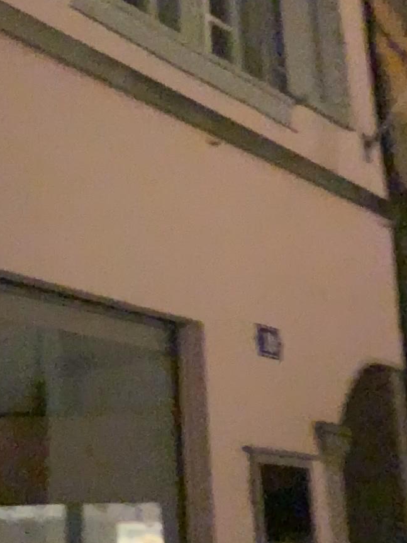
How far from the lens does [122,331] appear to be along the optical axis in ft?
14.6

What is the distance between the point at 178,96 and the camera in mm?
4843

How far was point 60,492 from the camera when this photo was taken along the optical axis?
4946mm

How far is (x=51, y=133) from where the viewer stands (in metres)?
4.07

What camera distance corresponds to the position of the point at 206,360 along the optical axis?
4.64 meters

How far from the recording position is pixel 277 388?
197 inches

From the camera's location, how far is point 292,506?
15.3 ft

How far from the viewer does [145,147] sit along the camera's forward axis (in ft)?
15.0
